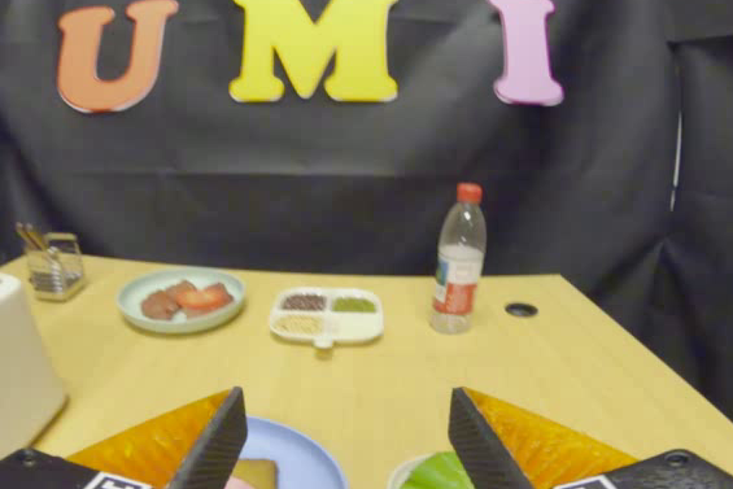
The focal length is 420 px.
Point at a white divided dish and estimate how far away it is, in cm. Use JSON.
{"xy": [327, 315], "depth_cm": 55.7}
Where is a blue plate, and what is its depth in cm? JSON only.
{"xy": [317, 487], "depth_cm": 24.4}
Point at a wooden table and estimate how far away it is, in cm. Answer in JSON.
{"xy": [417, 383], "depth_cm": 42.6}
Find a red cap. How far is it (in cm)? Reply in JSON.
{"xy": [470, 195], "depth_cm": 53.0}
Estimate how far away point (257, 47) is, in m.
0.818
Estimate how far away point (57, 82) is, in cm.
77.0
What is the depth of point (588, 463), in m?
0.079
